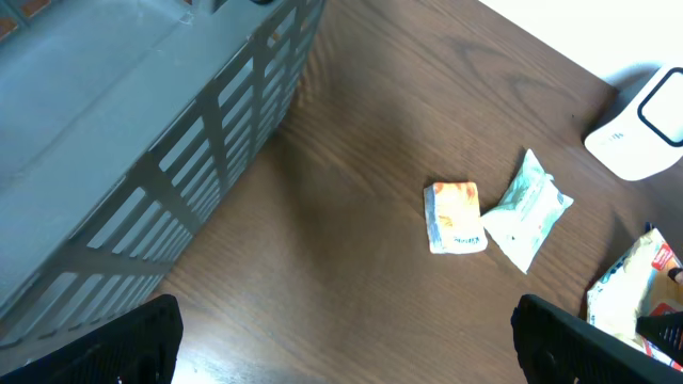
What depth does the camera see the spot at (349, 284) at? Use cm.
34.9
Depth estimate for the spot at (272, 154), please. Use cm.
37.0
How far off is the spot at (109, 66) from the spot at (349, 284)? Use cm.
31.9
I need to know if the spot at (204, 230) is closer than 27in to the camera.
yes
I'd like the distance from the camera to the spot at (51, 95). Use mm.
316
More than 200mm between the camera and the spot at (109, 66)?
yes
